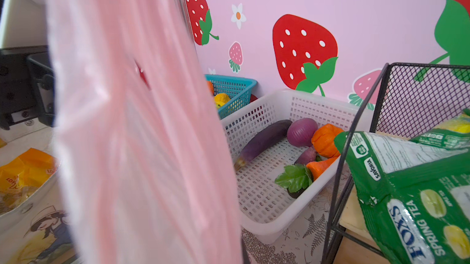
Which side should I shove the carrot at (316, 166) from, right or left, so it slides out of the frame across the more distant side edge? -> right
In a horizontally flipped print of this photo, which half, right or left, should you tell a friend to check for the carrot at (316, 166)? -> left
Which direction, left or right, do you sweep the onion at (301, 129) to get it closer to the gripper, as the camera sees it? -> left
